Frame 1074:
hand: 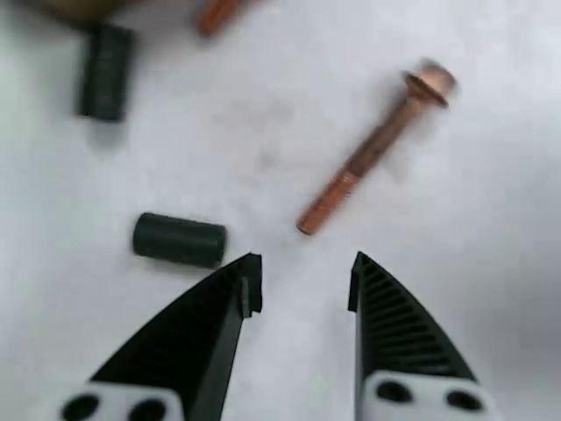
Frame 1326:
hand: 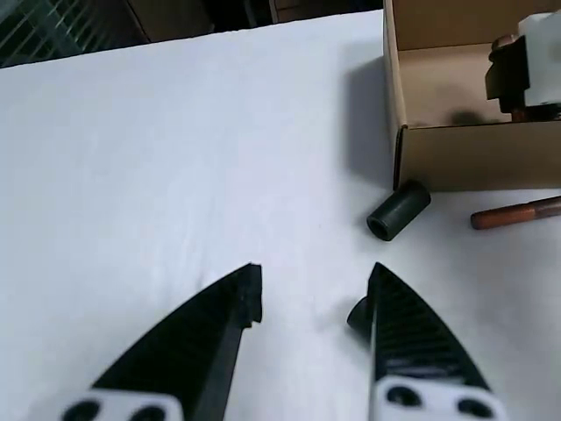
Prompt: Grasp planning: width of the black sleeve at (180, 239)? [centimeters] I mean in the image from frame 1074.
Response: 1.8 cm

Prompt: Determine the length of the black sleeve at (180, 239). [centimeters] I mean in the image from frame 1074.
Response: 3.7 cm

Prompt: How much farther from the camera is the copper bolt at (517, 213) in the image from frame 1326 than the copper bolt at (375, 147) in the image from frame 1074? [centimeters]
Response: 5.2 cm

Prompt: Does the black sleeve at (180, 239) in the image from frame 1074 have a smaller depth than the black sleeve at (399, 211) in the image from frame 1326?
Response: yes

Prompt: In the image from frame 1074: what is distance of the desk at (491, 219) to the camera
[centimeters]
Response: 15.3 cm

